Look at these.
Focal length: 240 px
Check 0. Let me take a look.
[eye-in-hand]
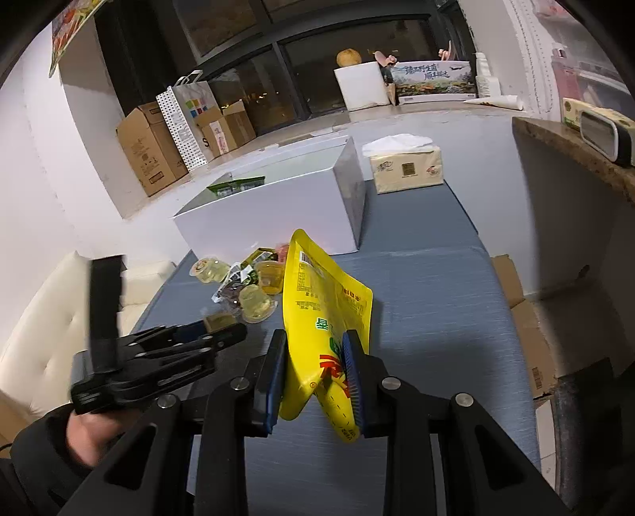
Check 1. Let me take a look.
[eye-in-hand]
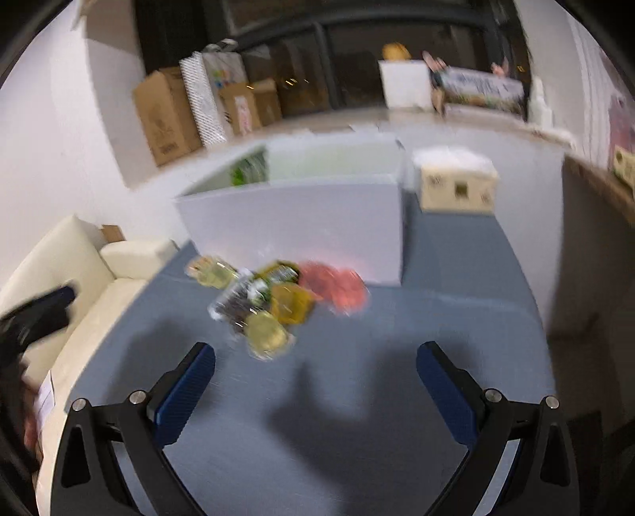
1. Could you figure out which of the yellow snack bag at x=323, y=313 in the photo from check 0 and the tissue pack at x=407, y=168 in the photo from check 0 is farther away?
tissue pack
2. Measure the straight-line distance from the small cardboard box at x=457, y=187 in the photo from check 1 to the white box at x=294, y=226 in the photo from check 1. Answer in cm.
26.0
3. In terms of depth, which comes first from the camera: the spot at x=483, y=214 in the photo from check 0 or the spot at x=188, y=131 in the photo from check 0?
spot at x=483, y=214 in the photo from check 0
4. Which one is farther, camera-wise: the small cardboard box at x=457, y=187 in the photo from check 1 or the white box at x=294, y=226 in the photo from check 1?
small cardboard box
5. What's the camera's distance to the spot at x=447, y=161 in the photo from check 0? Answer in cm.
48.1
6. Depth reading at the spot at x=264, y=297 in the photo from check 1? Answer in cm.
25.9
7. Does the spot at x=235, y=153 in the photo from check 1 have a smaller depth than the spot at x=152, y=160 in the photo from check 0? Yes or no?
Yes.
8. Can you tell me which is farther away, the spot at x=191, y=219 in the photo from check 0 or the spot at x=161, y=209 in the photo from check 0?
spot at x=161, y=209 in the photo from check 0
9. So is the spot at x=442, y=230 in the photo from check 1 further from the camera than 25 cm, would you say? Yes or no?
Yes.
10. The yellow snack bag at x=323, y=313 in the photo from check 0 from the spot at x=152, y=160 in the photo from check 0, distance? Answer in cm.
106.8
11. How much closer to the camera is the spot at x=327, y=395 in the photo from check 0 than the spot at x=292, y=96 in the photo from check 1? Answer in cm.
76.5
